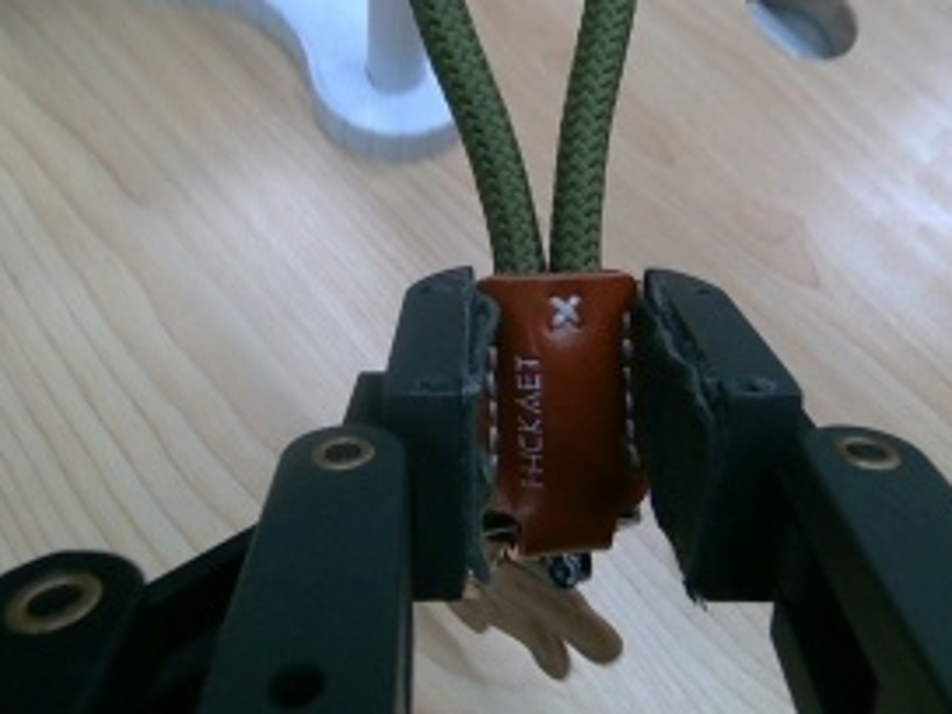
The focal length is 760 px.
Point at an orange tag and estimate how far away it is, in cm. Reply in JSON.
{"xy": [554, 421], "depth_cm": 9.4}
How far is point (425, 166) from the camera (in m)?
0.261
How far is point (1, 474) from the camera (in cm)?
20.1
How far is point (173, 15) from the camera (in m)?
0.270
